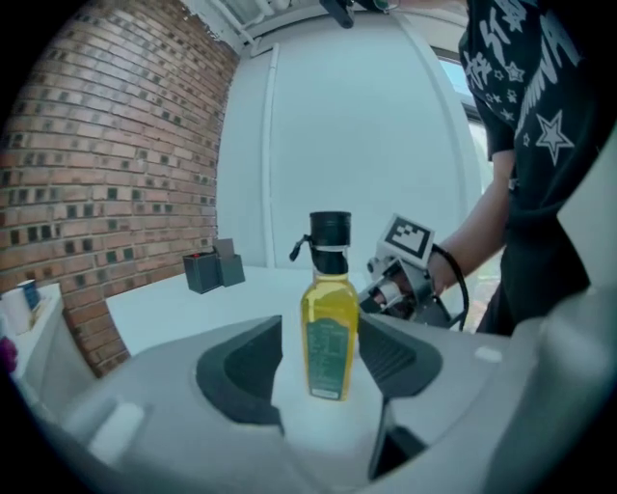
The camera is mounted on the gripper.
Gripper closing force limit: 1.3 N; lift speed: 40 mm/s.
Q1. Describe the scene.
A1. A bottle of yellow liquid with a black cap and a green label stands between the dark jaws of a gripper. Behind it is a white table with dark boxes on it, next to a brick wall and a plain pale wall. A person in a black T-shirt with white stars and lettering stands on the right, near a device carrying a black-and-white square marker.

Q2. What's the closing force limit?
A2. The closing force limit is 1.3 N.

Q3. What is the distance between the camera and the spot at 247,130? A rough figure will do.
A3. Roughly 660 mm

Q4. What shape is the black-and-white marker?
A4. The marker is square.

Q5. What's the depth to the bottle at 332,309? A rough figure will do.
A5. Roughly 83 mm

